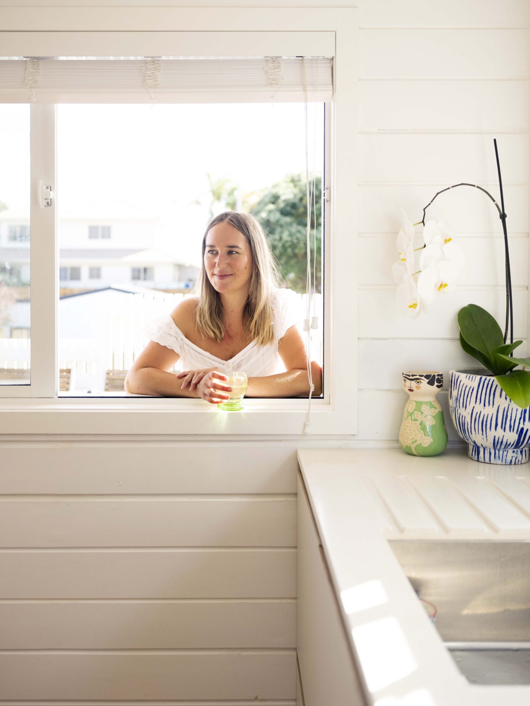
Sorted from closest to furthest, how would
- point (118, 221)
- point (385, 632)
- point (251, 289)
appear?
1. point (385, 632)
2. point (251, 289)
3. point (118, 221)

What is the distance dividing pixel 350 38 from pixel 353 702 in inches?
55.6

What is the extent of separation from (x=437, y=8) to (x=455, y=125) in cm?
29

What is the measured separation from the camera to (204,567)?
4.92 ft

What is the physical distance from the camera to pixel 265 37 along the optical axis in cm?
141

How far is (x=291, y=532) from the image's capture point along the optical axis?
1.49 meters

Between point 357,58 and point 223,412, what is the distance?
3.13 feet

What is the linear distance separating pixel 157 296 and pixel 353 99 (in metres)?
1.09

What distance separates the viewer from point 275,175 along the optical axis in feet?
21.5

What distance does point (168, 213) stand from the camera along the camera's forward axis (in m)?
2.61

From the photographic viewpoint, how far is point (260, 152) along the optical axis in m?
2.08

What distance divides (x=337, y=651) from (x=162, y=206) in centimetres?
213

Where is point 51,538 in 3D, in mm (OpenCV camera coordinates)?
(-567, 492, 1497)

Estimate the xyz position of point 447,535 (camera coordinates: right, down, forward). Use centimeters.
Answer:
(32, 32, 98)

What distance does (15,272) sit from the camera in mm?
1553

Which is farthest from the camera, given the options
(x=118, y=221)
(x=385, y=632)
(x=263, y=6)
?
(x=118, y=221)

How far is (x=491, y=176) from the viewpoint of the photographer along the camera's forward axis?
4.75 feet

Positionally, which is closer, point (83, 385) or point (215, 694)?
point (215, 694)

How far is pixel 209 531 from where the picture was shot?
1.50 m

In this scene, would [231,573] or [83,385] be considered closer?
[231,573]

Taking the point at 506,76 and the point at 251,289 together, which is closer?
the point at 506,76

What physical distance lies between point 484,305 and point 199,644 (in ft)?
3.85

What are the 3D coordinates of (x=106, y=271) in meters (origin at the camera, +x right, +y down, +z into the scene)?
(-0.89, -0.46, 3.17)
